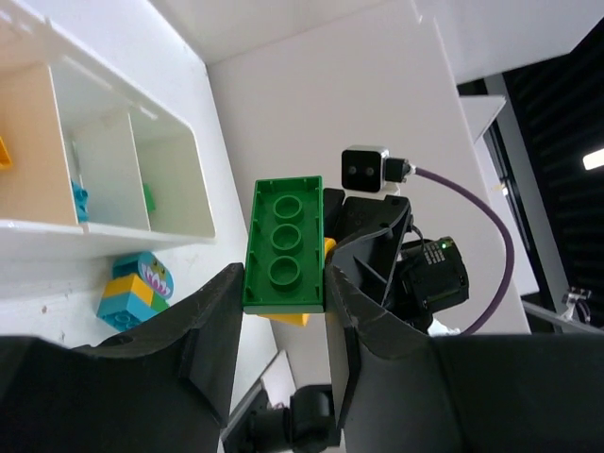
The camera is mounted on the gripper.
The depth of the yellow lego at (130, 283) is 13.4in.
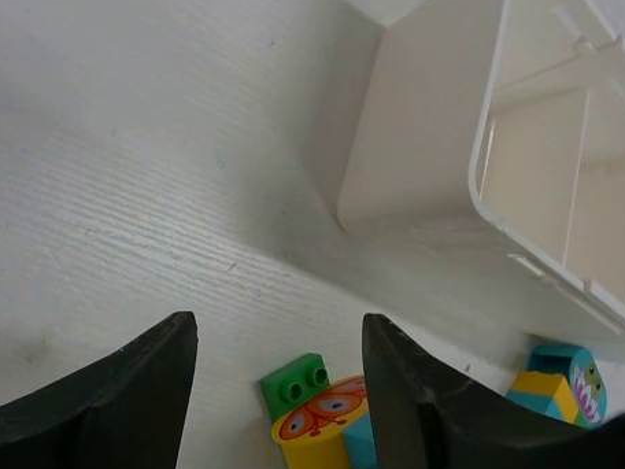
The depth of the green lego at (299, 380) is 9.7in.
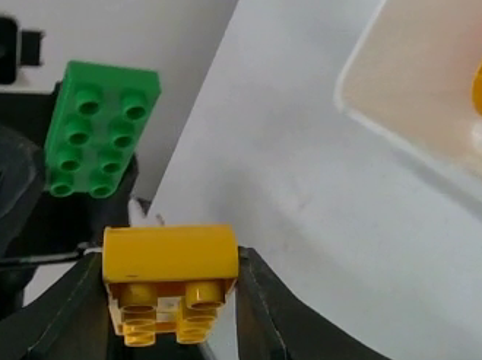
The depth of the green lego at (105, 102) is 8.0in.
